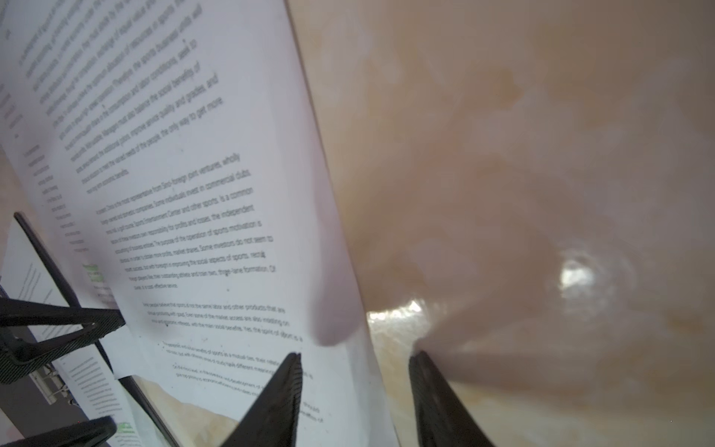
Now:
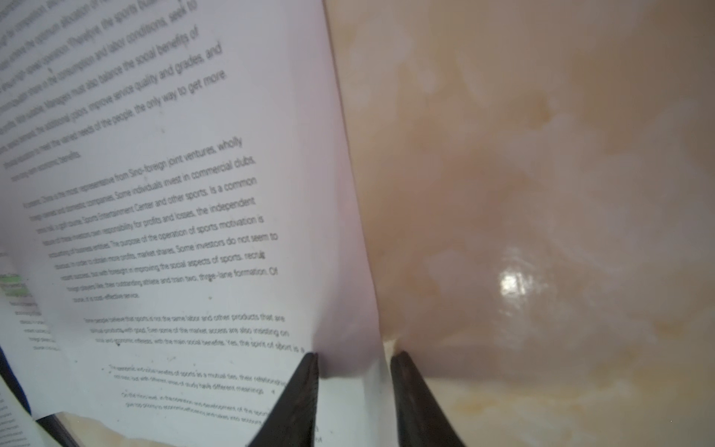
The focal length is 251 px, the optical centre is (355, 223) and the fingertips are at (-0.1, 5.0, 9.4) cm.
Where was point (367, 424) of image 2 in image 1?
[358, 413]
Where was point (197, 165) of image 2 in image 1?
[209, 177]
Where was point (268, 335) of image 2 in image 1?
[274, 324]
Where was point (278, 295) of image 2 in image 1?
[278, 290]
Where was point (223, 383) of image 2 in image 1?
[244, 363]
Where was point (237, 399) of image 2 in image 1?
[256, 378]
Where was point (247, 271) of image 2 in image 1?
[253, 268]
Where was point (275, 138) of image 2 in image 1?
[264, 153]
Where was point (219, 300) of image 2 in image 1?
[235, 292]
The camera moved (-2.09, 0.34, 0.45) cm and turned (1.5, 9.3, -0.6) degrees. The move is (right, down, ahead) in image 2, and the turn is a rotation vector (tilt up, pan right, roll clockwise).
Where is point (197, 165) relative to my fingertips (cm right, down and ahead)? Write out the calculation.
Same point in image 1: (209, 177)
Lens distortion: small
Without the rotation = (209, 177) rotated by (-1.5, -9.3, 0.6) degrees = (150, 177)
Shift in x = 150 - 197 = -47 px
Pixels from centre = 150 - 355 = -205 px
Depth = (focal length × move right - pixels from centre × move ahead) / shift = (251 × (-2.09) - (-205) × 0.45) / (-47) = (-524.59 - (-92.25)) / (-47) = -432.34 / (-47) = 9.2 cm
Right of the camera = (x - centre x) × depth / focal length = (197 - 355) × 9.2 / 251 = -5.8 cm
Down from the camera = (y - centre y) × depth / focal length = (165 - 223) × 9.2 / 251 = -2.1 cm
From the fingertips = (right, down, depth) - fingertips = (-5.8, -2.1, 9.2) - (-0.1, 5.0, 9.4) = (-5.7, -7.1, -0.2) cm
Is that point where the fingertips would close? no
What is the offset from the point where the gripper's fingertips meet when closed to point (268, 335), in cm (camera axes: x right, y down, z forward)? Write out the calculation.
Same point in image 1: (274, 324)
Lens distortion: small
Without the rotation = (274, 324) rotated by (-1.5, -9.3, 0.6) degrees = (224, 338)
Shift in x = 224 - 268 = -44 px
Pixels from centre = 224 - 355 = -131 px
Depth = (focal length × move right - pixels from centre × move ahead) / shift = (251 × (-2.09) - (-131) × 0.45) / (-44) = (-524.59 - (-58.95)) / (-44) = -465.64 / (-44) = 10.6 cm
Right of the camera ≈ -3.7 cm
Down from the camera ≈ 4.4 cm
From the fingertips = (right, down, depth) - fingertips = (-3.7, 4.4, 10.6) - (-0.1, 5.0, 9.4) = (-3.6, -0.6, 1.2) cm
Is that point where the fingertips would close? maybe
